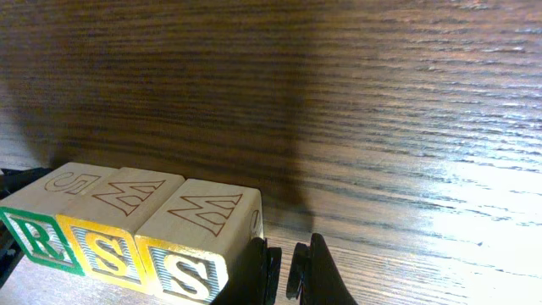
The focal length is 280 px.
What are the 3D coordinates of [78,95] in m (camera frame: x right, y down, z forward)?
(-0.071, -0.021, 0.102)

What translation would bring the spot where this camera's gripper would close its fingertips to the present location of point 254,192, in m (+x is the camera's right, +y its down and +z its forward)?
(-0.005, -0.020, 0.002)

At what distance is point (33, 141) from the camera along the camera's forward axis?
0.402 feet

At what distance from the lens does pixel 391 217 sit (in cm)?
8.8

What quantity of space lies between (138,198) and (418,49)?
9.5cm

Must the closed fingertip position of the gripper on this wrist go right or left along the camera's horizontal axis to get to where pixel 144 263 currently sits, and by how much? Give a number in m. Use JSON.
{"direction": "left", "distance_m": 0.039}

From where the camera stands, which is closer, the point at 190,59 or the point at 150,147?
the point at 190,59

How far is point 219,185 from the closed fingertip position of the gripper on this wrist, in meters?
0.029

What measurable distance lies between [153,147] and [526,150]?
0.372 ft

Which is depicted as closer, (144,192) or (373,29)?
(373,29)

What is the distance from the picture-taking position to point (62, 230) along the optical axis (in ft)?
0.295

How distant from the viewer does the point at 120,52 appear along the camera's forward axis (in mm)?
88

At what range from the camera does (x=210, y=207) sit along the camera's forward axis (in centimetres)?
9.0

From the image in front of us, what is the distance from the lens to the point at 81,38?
0.090 meters

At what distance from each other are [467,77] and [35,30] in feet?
0.437

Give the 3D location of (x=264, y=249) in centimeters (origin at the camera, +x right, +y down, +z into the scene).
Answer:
(-0.1, 3.0, 8.4)

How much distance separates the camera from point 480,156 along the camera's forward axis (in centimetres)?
7.2

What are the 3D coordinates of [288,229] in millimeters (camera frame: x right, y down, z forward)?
(7, 29, 103)

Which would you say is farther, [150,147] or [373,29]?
[150,147]

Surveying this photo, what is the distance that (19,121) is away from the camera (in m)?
0.119

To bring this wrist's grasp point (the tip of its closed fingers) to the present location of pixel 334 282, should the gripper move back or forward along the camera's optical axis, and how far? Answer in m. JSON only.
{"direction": "back", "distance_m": 0.032}

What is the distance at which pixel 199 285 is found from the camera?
0.082 metres

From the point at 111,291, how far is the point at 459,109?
0.205m

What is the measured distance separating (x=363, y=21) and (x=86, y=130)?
0.354ft

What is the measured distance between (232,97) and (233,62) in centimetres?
1.0
